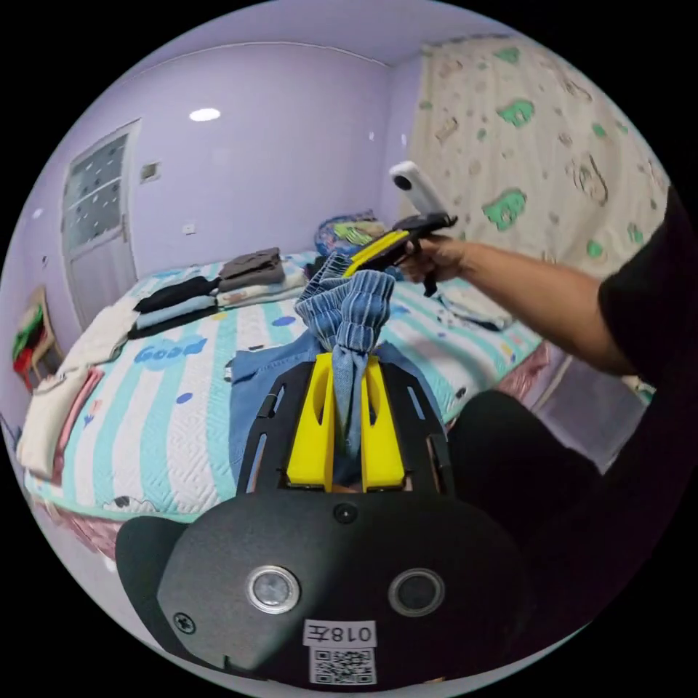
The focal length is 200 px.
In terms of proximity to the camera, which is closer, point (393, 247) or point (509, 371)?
point (393, 247)

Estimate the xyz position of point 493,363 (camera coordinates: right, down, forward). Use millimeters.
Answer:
(461, 26, 575)

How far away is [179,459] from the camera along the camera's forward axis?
10.08 inches

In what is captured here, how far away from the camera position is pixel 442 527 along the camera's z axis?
41 millimetres

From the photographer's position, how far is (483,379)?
527mm

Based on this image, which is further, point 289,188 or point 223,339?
point 289,188

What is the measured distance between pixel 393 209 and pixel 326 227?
0.648m

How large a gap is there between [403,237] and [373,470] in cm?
27.2

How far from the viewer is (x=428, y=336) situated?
66.2cm

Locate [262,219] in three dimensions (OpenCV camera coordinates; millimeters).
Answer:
(-757, -1153, 1418)

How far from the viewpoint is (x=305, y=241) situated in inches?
66.62

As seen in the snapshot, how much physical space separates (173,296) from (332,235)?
130.9cm

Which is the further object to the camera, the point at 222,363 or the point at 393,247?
the point at 222,363

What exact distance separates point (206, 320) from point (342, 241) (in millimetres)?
1172

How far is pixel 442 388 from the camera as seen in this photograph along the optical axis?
47.6 cm

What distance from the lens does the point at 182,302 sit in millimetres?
611

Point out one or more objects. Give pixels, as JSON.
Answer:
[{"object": "patterned curtain", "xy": [538, 145]}, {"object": "bed", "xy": [167, 414]}, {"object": "door", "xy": [99, 218]}, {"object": "blue denim shorts", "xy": [347, 310]}]

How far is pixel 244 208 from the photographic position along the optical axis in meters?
1.284
